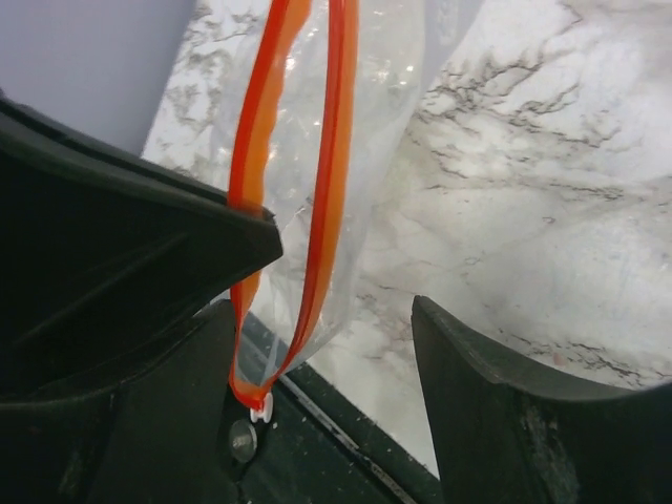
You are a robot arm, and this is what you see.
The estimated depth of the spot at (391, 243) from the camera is 10 in.
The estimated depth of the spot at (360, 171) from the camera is 11 in.
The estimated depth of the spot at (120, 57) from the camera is 19 in.
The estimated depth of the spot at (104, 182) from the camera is 4 in.
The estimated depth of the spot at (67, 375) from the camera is 4 in.
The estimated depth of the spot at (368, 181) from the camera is 11 in.
